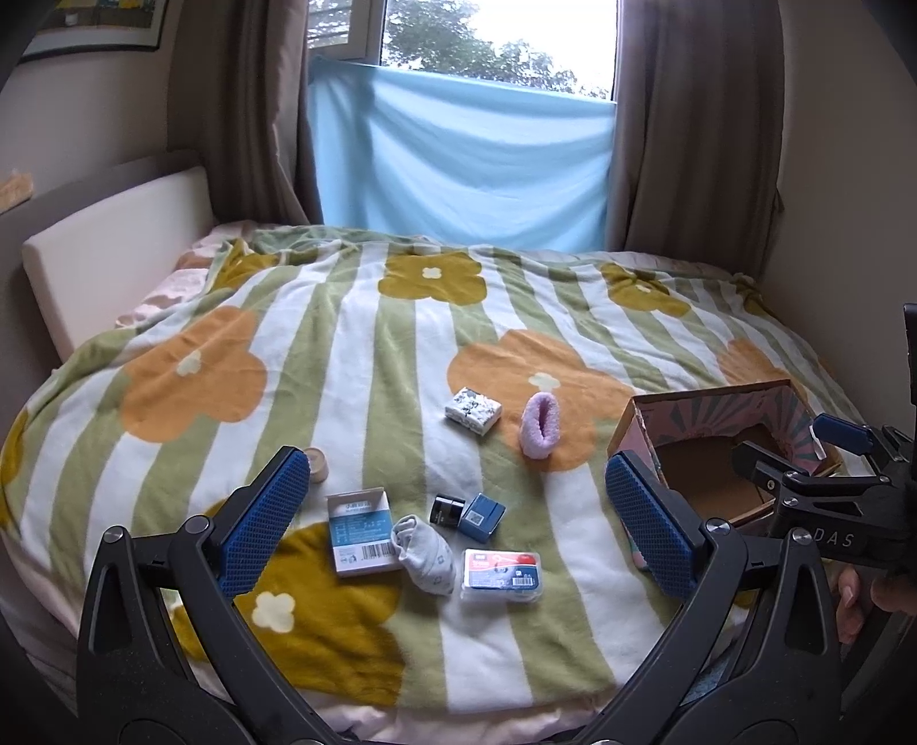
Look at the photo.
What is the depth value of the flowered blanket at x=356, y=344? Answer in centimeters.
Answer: 54.7 centimeters.
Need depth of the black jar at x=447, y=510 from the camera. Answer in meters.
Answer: 0.339 meters.
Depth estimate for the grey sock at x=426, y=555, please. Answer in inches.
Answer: 11.0 inches.
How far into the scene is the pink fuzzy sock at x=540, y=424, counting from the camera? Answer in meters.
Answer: 0.415 meters.
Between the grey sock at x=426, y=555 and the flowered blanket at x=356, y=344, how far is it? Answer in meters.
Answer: 0.356 meters.
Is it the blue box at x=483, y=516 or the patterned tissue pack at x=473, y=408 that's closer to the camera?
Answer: The blue box.
